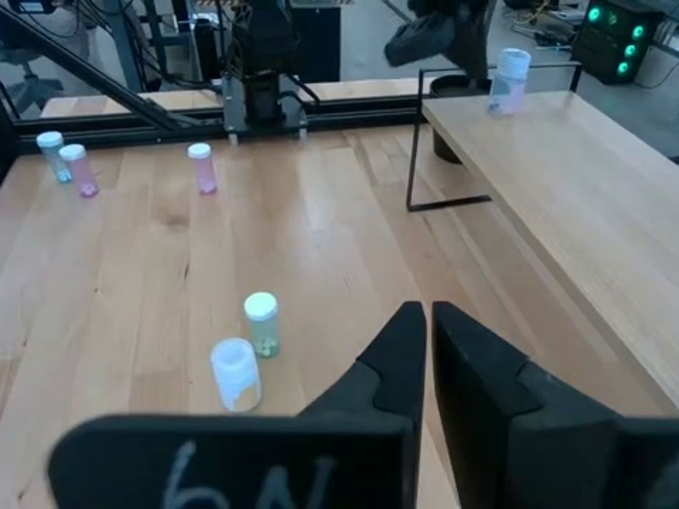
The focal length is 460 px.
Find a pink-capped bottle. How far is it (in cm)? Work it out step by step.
Pixel: (74, 154)
Opposite edges: (69, 146), (94, 195)
Size in pixels = sqrt((94 - 69)^2 + (195 - 146)^2) = 55 px
Physical size: about 6.7 cm
Distance from the camera = focal length * physical size / size in pixels = 460 * 6.7 / 55 = 56.0 cm
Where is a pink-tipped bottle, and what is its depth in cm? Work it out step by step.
Pixel: (200, 150)
Opposite edges: (197, 143), (212, 193)
Size in pixels = sqrt((212 - 197)^2 + (193 - 143)^2) = 52 px
Physical size: about 6.8 cm
Distance from the camera = focal length * physical size / size in pixels = 460 * 6.8 / 52 = 60.2 cm
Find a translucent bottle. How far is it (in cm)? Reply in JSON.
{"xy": [259, 306], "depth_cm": 38.5}
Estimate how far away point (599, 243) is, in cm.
33.6
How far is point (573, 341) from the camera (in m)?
0.45
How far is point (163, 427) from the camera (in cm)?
3.4
